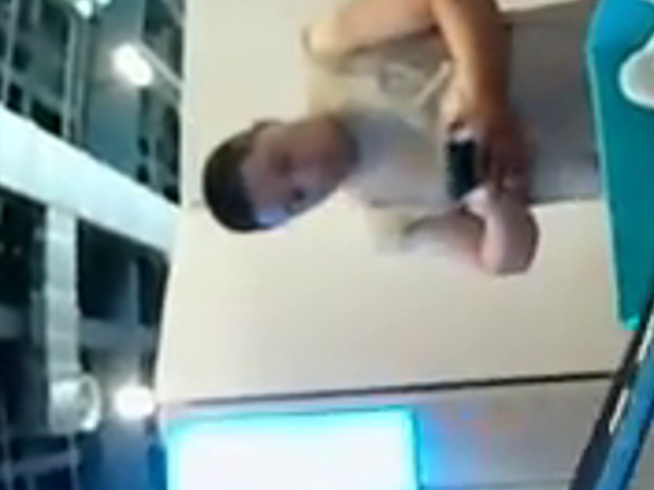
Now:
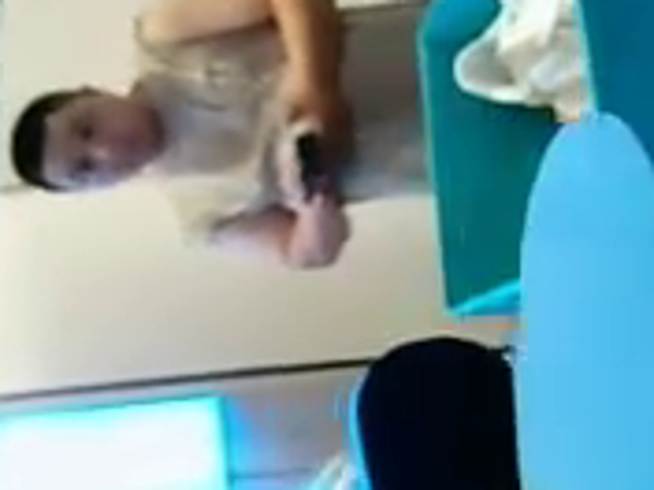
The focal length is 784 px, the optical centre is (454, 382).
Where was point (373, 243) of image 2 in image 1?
[561, 250]
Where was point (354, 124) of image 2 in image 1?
[525, 130]
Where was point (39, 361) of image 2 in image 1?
[231, 369]
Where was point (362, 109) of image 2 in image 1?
[531, 114]
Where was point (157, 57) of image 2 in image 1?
[327, 66]
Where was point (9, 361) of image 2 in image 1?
[201, 369]
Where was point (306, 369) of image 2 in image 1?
[499, 383]
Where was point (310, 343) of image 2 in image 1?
[504, 357]
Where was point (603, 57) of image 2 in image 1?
out of view
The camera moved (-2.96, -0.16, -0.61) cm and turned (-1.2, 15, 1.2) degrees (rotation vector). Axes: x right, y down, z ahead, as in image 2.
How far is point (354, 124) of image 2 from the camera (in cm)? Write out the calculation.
Same point in image 1: (525, 130)
Lens distortion: too large to triangulate
Depth ≈ 116.8 cm
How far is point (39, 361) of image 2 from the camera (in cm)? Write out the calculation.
Same point in image 1: (231, 369)
Lens distortion: too large to triangulate
Depth ≈ 182.5 cm
